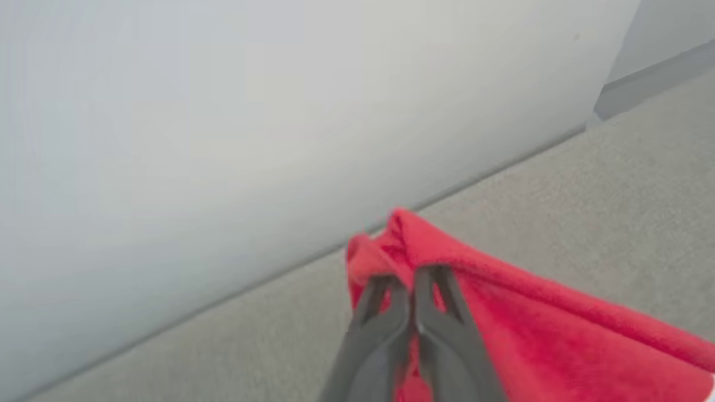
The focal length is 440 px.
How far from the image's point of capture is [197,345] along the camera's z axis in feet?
0.95

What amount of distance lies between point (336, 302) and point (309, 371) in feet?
0.15

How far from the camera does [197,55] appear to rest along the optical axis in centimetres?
32.1

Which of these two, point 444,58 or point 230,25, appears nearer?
point 230,25

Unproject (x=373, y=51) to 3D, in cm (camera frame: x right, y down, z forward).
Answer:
(1.5, -13.1, 39.3)

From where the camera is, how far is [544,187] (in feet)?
1.08

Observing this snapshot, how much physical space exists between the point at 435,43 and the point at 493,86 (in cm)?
10.7

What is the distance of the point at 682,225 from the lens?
0.29 meters

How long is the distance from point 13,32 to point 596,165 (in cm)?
38.8

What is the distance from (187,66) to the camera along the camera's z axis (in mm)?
321

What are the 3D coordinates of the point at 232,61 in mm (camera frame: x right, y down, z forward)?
(-89, -100, 336)

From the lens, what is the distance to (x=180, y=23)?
30.4 cm

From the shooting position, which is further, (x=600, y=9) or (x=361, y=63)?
(x=600, y=9)

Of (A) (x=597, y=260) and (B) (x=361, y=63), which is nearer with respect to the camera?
(A) (x=597, y=260)

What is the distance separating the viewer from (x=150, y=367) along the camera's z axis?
286 mm

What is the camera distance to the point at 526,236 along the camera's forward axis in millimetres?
300

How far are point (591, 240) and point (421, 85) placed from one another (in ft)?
0.76
